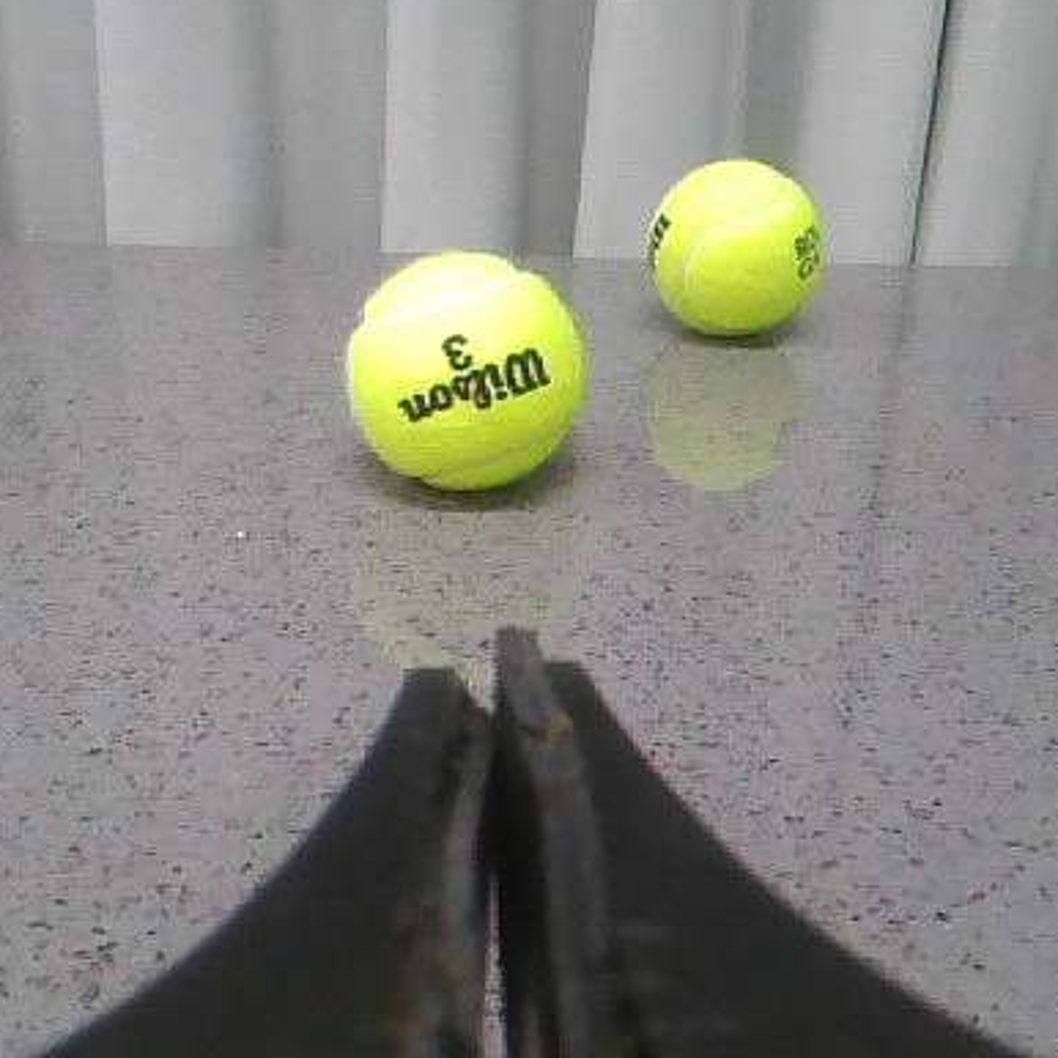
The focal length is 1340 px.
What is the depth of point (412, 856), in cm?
8.6
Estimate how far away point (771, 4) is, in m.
0.627
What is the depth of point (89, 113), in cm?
66.2
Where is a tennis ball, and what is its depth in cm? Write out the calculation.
Pixel: (464, 357)
Opposite edges: (363, 321), (569, 424)
Size in pixels = sqrt((569 - 363)**2 + (424 - 321)**2) = 230 px
Real size ~ 6.7 cm
Depth = focal length * real size / size in pixels = 1340 * 6.7 / 230 = 39.0 cm
